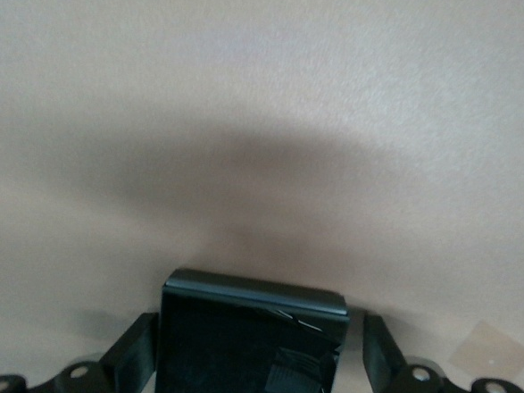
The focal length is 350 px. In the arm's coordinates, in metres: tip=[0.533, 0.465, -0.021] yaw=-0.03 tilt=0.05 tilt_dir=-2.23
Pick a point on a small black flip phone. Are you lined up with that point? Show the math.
Small black flip phone: pixel (253, 339)
Spot straight below the gripper: (265, 322)
Gap right in the image: about -0.001 m
Gap up in the image: about 0.010 m (measured in the arm's xy plane; from this camera angle, the point appears below the landing spot)
Image right, in the arm's axes = (cos(yaw), sin(yaw)) = (cos(-0.03), sin(-0.03)) = (1.000, -0.030)
Image up, in the arm's axes = (-sin(yaw), cos(yaw)) = (0.030, 1.000)
Move = gap right * image right + gap up * image up = -0.001 * (1.000, -0.030) + 0.010 * (0.030, 1.000) = (-0.001, 0.010) m
Goal = tip + move = (0.533, 0.465) + (-0.001, 0.010) = (0.532, 0.475) m
Length of the move = sqrt((-0.001)^2 + 0.010^2) = 0.010 m
Lined up (within 0.02 m)? 0.010 < 0.02, so yes
